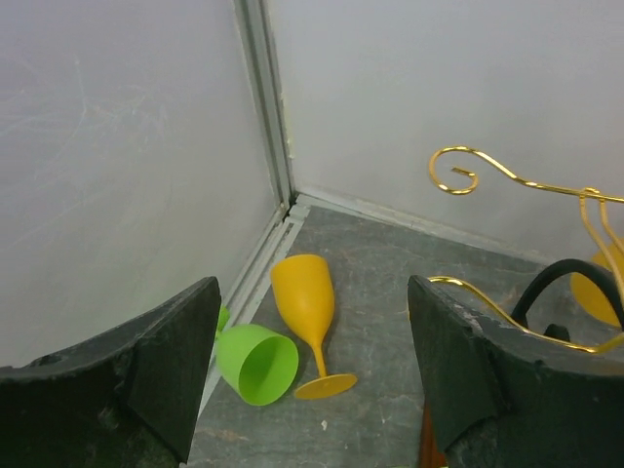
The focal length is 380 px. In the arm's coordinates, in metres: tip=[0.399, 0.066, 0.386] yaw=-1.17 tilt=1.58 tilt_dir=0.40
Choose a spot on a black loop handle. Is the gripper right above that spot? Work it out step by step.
Black loop handle: at (599, 275)
Going straight down, the gripper lands at: (330, 458)
Gap right in the picture ≈ 0.199 m
Gap up in the picture ≈ 0.067 m
Picture right, in the arm's axes = (cos(yaw), sin(yaw)) = (cos(-1.17), sin(-1.17)) = (0.390, -0.921)
Picture up, in the arm's axes = (-sin(yaw), cos(yaw)) = (0.921, 0.390)
Move = gap right · picture right + gap up · picture up = 0.199 · (0.390, -0.921) + 0.067 · (0.921, 0.390) = (0.139, -0.157) m
New position = tip + move = (0.399, 0.066) + (0.139, -0.157) = (0.538, -0.091) m
Length of the move = √(0.139² + (-0.157)²) = 0.210 m
Lined up (within 0.02 m)? 0.210 ≥ 0.02, so no
